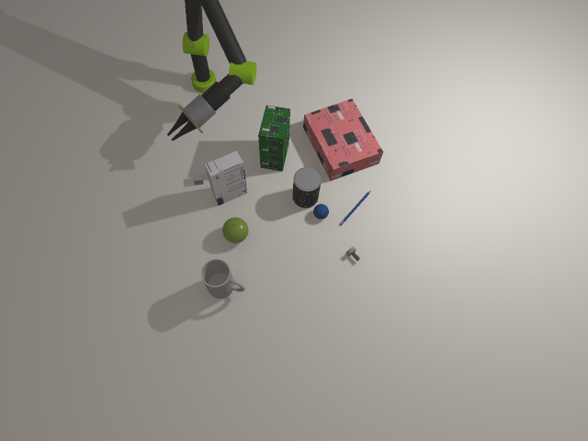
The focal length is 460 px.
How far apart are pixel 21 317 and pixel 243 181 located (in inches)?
27.06

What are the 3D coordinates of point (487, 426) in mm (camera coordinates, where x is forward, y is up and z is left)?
(1090, -475, -444)

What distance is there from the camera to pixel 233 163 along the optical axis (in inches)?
45.64

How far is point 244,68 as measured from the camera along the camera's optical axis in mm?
1213

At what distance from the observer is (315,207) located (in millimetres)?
1270

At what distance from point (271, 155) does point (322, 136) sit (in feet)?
0.535

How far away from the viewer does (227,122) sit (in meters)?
1.418

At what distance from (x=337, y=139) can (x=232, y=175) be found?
0.336 m

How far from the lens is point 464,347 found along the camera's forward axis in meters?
1.162

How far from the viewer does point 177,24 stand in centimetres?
158.4

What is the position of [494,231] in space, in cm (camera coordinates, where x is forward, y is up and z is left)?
(129.5, -2.8, -54.6)

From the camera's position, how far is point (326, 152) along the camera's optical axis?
130.5 centimetres

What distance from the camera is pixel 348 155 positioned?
1.304 meters

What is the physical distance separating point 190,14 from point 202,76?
0.697 feet

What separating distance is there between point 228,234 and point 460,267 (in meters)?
0.623

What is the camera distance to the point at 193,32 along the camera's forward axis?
127.3 cm

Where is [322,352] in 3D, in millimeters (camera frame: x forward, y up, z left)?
(1143, -327, -68)

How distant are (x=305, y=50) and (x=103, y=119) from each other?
707 millimetres
